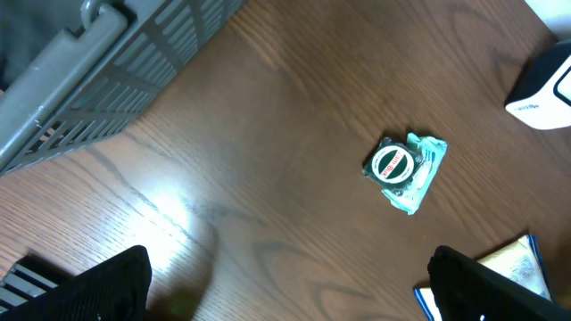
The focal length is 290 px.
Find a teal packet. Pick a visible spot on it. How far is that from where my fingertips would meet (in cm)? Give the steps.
Where the fingertips would meet: pixel (284, 263), depth: about 9.5 cm
Teal packet: pixel (401, 166), depth: about 41.0 cm
Ahead = object depth - fingertip depth = 41.0 - 9.5 = 31.5 cm
Right of the fingertips: about 16.3 cm
Down from the fingertips: about -2.6 cm
Total distance = sqrt(ahead^2 + right^2 + down^2) = sqrt(31.5^2 + 16.3^2 + (-2.6)^2) = 35.6 cm
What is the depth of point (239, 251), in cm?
41.5
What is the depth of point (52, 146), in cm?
19.5
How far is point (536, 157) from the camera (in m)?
0.504
